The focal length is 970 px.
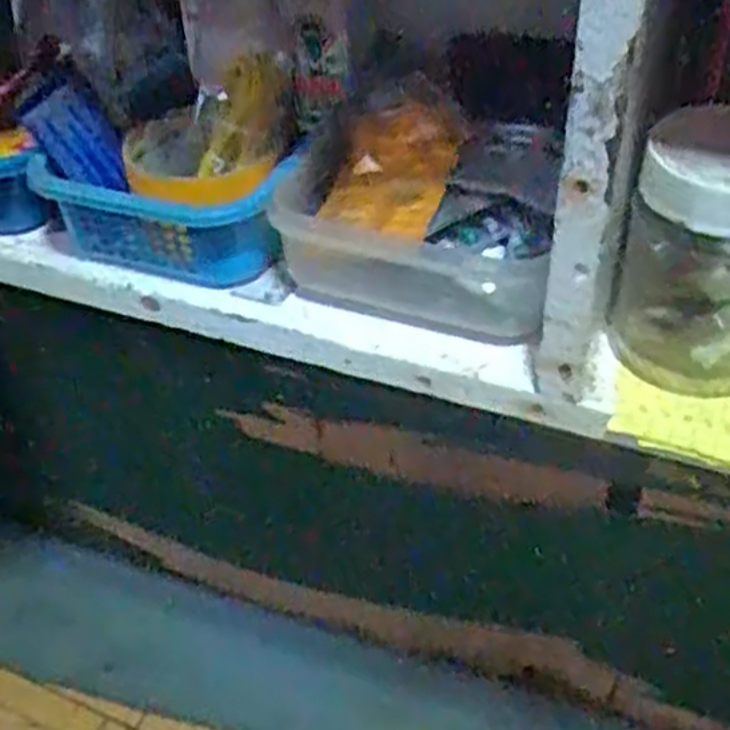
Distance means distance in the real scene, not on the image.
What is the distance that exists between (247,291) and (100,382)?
1.374 feet

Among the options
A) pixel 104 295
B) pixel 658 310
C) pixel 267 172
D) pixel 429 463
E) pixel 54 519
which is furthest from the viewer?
pixel 54 519

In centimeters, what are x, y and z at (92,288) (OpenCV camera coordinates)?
(-14.0, -3.9, 50.4)

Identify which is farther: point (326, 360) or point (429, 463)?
point (429, 463)

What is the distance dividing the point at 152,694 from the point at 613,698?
0.516m

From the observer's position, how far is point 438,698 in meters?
1.039

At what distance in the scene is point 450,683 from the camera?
103.0cm

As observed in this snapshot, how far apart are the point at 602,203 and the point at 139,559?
2.892ft

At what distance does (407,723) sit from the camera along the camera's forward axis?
105.8cm

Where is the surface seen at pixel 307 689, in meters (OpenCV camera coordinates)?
(-0.063, 0.356, 1.088)

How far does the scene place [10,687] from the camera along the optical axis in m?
1.090

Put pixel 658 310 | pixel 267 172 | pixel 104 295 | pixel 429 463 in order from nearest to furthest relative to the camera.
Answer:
pixel 658 310
pixel 267 172
pixel 104 295
pixel 429 463

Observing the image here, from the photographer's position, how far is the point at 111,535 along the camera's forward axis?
1.123 metres

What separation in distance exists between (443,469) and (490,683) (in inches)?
10.30

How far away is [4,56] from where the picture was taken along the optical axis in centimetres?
66.7

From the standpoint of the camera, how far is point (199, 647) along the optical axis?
3.639 ft

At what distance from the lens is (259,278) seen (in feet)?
1.588

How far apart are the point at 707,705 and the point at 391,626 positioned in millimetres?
322

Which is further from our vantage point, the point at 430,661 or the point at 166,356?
the point at 430,661

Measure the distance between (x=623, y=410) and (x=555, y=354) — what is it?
0.131 feet

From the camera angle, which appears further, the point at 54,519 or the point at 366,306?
the point at 54,519

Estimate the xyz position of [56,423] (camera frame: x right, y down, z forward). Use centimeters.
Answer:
(-29.0, 5.5, 92.9)

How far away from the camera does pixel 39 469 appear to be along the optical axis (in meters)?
1.023
